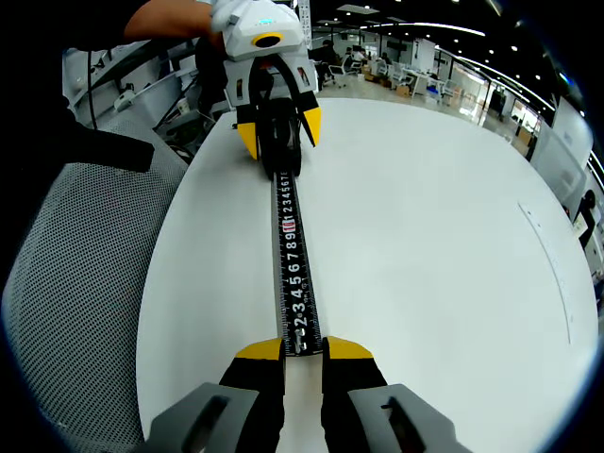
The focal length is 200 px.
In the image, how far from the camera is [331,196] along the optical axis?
0.672ft

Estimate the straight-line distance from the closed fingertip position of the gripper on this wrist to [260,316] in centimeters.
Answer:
4.0

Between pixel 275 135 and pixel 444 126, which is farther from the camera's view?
pixel 444 126

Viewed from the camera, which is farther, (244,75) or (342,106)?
(342,106)

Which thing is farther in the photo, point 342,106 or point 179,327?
point 342,106

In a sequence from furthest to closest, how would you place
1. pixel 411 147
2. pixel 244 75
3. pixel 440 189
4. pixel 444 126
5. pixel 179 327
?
pixel 444 126 → pixel 411 147 → pixel 440 189 → pixel 244 75 → pixel 179 327

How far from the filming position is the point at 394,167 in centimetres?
23.3

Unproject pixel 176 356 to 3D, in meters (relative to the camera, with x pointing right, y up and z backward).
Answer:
(-0.104, -0.095, -0.117)

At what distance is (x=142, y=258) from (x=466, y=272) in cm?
36.6

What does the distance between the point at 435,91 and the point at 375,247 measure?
4751 mm

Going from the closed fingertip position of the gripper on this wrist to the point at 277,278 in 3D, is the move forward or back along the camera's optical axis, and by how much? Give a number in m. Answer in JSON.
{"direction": "forward", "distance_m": 0.031}

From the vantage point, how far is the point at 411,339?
0.397 feet

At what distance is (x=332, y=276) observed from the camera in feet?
0.508

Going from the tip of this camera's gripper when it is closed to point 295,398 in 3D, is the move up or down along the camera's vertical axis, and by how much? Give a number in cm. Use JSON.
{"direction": "down", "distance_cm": 4.5}

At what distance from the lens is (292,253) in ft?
0.516

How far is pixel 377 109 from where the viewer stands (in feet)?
1.243

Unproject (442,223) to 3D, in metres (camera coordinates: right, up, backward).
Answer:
(0.148, 0.017, -0.179)

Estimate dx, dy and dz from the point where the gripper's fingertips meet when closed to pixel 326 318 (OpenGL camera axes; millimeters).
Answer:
(11, 4, -11)

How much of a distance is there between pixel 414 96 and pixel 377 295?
4407 mm

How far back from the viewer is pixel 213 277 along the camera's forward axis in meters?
0.159

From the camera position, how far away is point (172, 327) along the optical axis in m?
0.131

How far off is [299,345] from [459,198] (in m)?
0.253

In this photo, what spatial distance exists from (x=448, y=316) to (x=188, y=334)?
21.5 cm

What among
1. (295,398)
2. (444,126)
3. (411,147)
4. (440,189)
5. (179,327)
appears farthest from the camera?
(444,126)

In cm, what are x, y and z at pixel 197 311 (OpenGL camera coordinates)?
(-8.9, -6.0, -14.1)

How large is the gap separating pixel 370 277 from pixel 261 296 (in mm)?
87

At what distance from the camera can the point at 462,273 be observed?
5.75 inches
